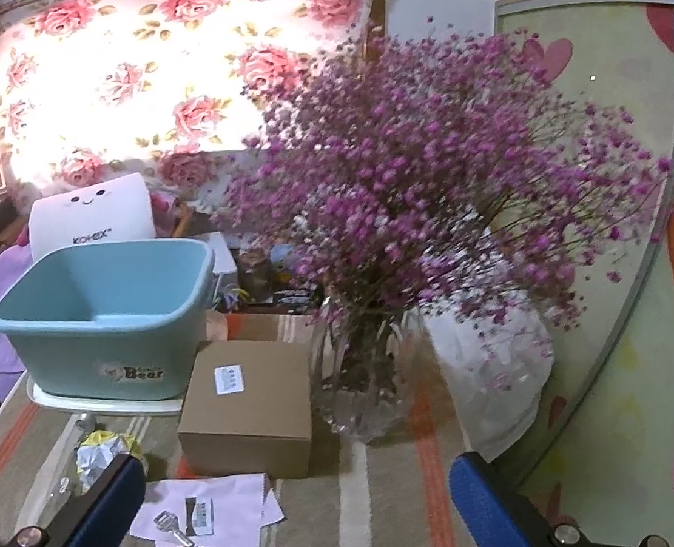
**distance from camera to the surface at (226,421), in cm?**
34.3 centimeters

**What's the range from the camera to the surface at (230,241), in cm?**
125.4 centimeters

**what is distance of the surface at (142,429) to the camera
I need it in cm.**
41.7 centimeters

